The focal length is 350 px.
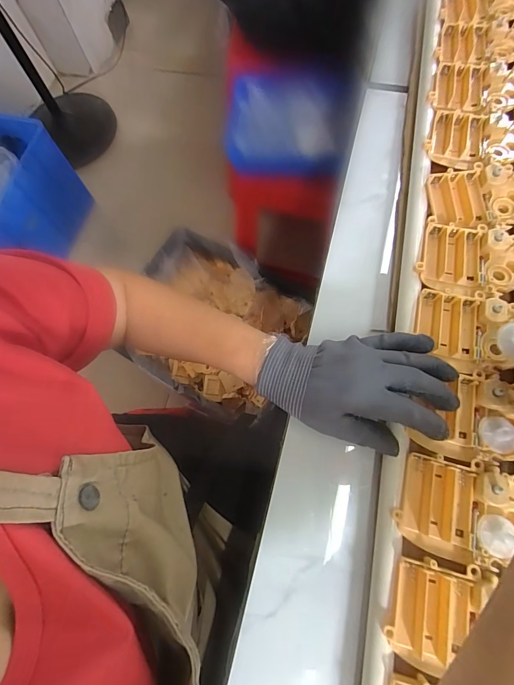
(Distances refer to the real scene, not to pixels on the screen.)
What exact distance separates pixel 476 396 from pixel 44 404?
0.325 metres

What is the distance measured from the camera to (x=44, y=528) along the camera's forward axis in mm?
170

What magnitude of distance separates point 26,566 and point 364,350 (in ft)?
0.831

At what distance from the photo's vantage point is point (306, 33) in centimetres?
83.8

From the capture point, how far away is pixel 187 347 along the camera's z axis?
0.339 metres

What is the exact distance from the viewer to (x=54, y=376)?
22.2 cm

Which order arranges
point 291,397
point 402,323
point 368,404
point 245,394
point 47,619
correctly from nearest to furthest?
1. point 47,619
2. point 368,404
3. point 291,397
4. point 402,323
5. point 245,394

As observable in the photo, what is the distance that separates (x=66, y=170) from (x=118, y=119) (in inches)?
25.77

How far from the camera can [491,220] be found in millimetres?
343

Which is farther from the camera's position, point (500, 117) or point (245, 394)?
point (245, 394)

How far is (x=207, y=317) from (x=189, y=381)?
0.630m

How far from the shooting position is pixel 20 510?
163 millimetres

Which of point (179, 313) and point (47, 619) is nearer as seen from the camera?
point (47, 619)

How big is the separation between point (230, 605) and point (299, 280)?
80.3 cm

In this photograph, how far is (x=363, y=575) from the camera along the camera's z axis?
292 mm

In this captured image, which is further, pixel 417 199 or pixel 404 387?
pixel 417 199

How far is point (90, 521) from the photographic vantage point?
190 millimetres

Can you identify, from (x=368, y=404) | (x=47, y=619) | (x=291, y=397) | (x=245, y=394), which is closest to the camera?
(x=47, y=619)

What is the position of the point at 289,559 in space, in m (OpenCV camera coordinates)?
(0.027, 0.181, 0.300)

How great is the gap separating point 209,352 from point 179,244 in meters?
0.811

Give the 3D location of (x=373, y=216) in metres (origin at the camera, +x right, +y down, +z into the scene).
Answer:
(0.129, -0.141, 0.385)

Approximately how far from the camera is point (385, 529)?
0.922 feet

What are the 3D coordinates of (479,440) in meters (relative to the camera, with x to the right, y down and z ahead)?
(0.177, 0.077, 0.287)
